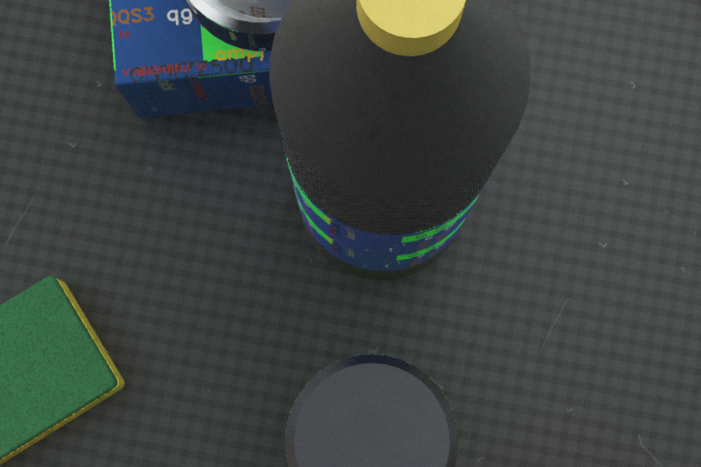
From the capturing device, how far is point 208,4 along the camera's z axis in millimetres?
533

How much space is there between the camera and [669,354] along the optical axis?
60.6 cm

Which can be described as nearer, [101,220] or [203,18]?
[203,18]

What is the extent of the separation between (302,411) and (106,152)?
0.208 m

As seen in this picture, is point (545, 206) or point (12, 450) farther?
point (545, 206)

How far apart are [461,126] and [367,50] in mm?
45

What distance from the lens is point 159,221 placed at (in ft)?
2.025

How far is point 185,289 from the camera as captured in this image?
2.006 feet

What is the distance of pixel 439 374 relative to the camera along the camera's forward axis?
60.5 centimetres

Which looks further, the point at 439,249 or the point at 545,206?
the point at 545,206

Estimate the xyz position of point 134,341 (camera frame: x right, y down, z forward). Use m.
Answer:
(-0.113, 0.056, 0.607)

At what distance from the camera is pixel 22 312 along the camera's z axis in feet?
1.918

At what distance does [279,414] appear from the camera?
1.973 ft

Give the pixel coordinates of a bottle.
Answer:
(394, 121)

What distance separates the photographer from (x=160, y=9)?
0.569 metres

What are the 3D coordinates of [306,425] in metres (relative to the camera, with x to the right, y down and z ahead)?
(-0.019, 0.082, 0.492)

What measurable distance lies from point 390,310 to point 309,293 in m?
0.043

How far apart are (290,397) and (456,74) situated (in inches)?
11.71
